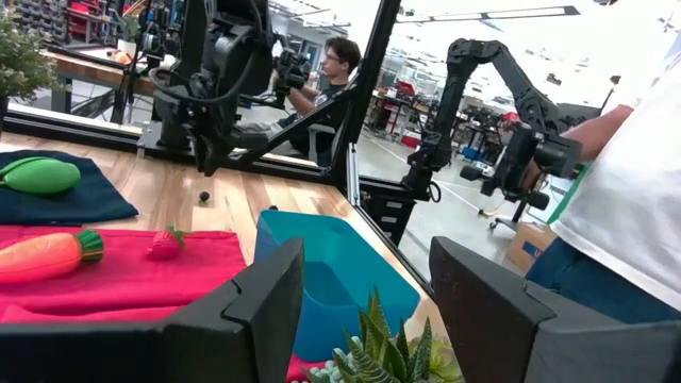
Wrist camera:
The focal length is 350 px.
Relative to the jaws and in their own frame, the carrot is 274 mm left, 99 mm down and 169 mm forward.
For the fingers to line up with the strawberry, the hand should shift 210 mm left.
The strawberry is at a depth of 388 mm.
